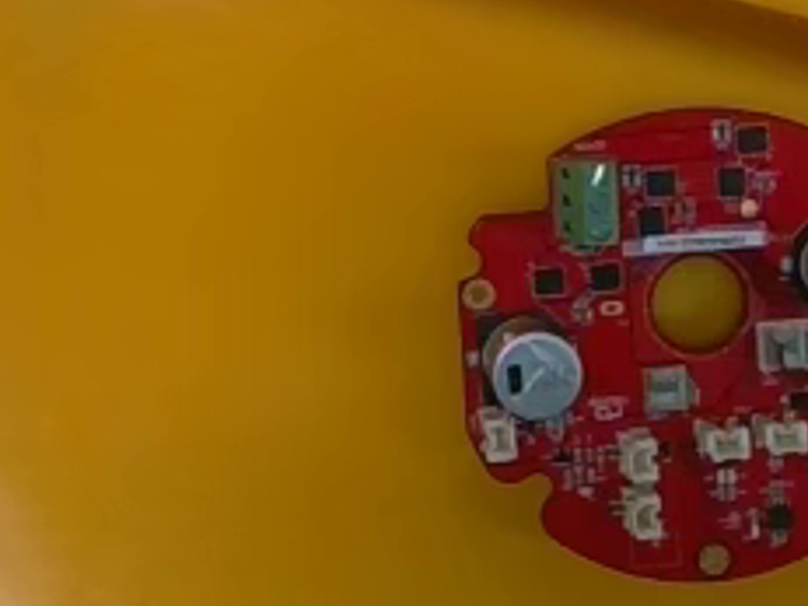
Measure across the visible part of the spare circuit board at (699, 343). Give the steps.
Real size ≈ 9.1 cm
Endpoints: (681, 109), (718, 580)
Size in pixels = √((718 - 681)² + (580 - 109)²) = 472 px
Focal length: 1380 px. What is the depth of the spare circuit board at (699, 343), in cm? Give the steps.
Distance from the camera = focal length × real size / size in pixels = 1380 × 9.1 / 472 = 26.6 cm
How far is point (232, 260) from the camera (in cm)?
26.8
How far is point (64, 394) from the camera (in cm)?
27.4
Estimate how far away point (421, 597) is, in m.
0.283
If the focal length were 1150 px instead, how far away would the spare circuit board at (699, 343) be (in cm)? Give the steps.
Distance from the camera = focal length × real size / size in pixels = 1150 × 9.1 / 472 = 22.2 cm
